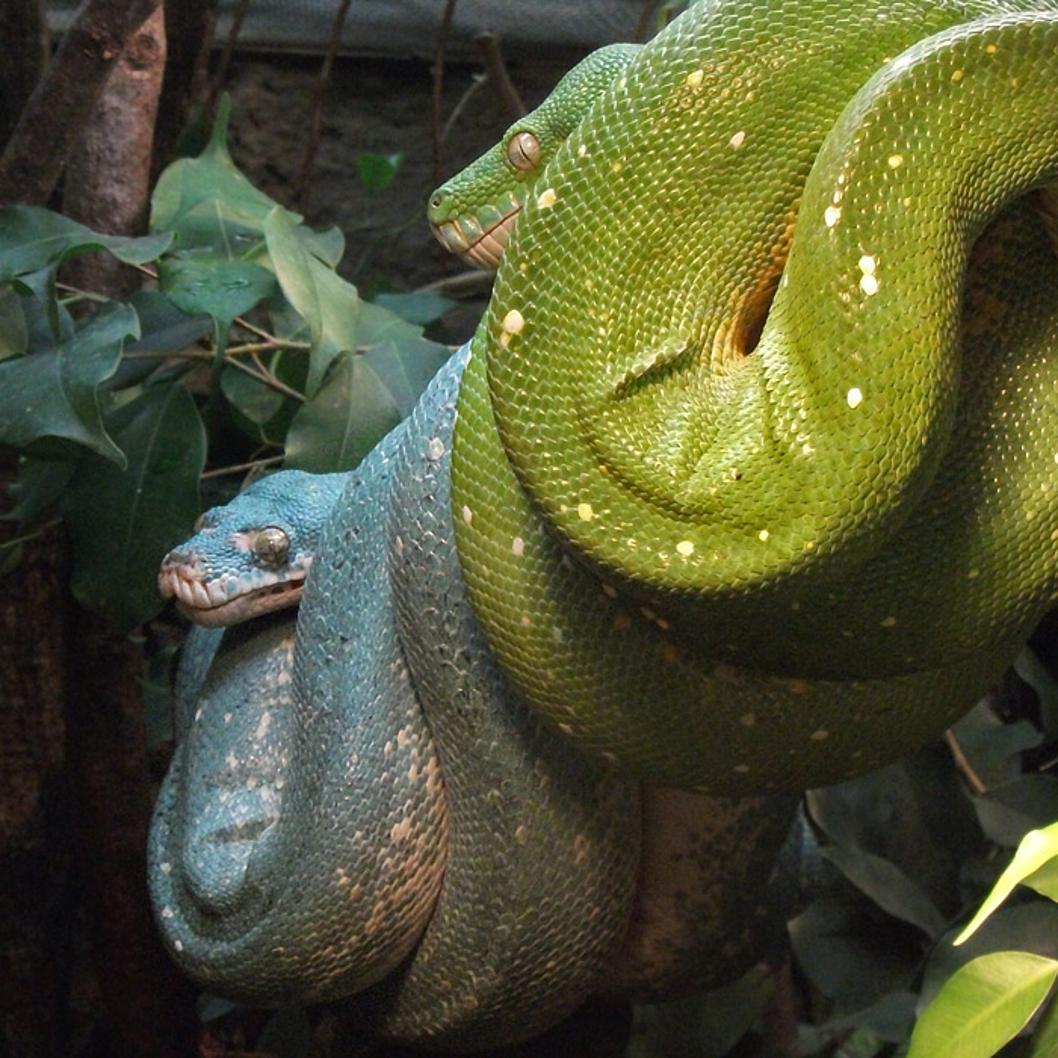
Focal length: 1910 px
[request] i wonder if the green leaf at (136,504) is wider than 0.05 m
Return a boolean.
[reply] false
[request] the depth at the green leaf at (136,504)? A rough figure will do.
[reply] Maybe 0.56 m.
